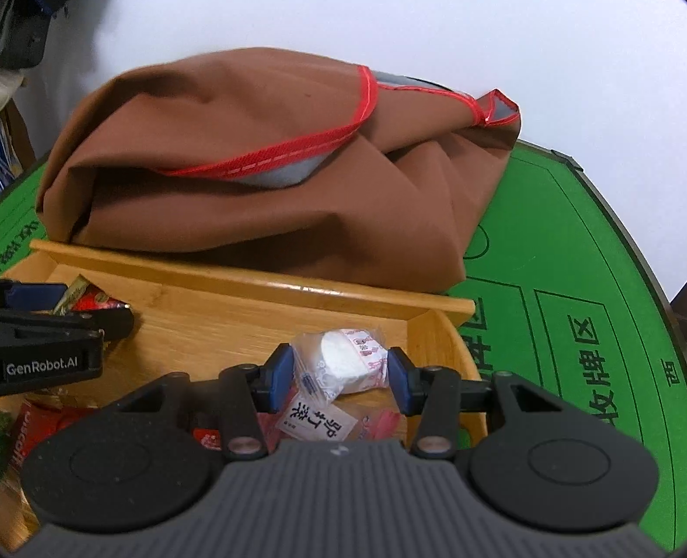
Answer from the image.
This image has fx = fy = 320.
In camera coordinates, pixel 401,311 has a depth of 0.199 m.
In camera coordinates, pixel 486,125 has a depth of 0.388 m.
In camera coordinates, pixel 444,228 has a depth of 0.173 m.
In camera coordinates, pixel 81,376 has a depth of 0.092 m.
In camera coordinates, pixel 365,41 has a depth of 0.460 m.
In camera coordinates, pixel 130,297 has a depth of 0.194 m.
